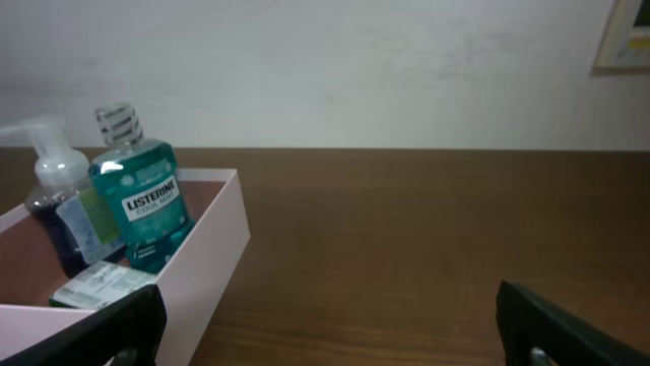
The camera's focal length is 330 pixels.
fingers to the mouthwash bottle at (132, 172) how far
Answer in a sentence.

From the fingertips, the distance to the mouthwash bottle at (132, 172) comes to 10.9 in.

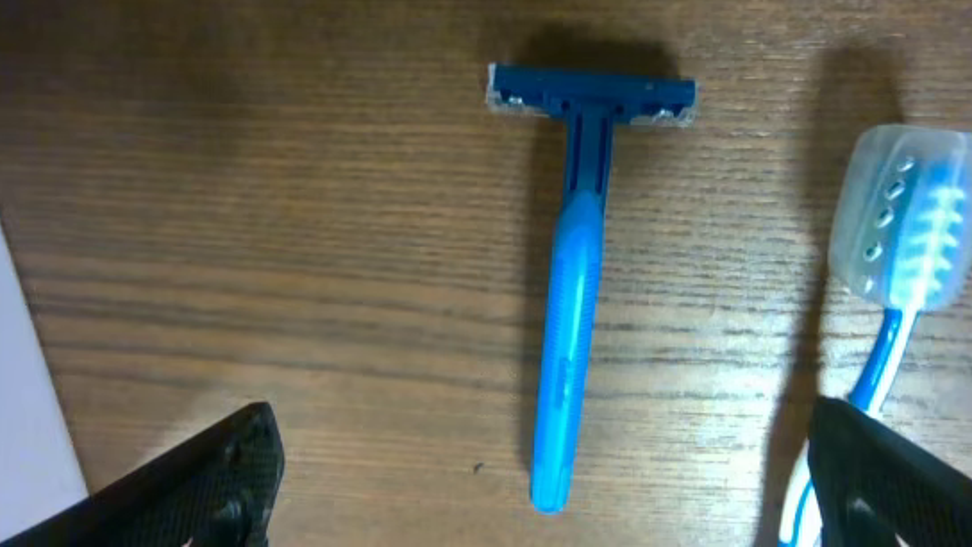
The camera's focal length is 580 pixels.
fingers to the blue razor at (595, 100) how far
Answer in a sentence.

From the fingertips, the distance to the blue razor at (595, 100) comes to 2.5 in.

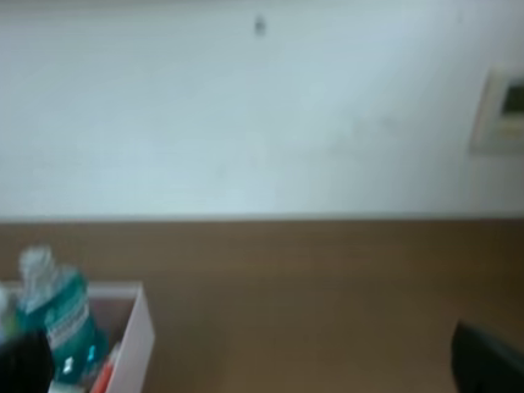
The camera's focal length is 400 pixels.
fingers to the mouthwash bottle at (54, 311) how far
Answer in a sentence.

From the fingertips, the distance to the mouthwash bottle at (54, 311) comes to 15.1 in.

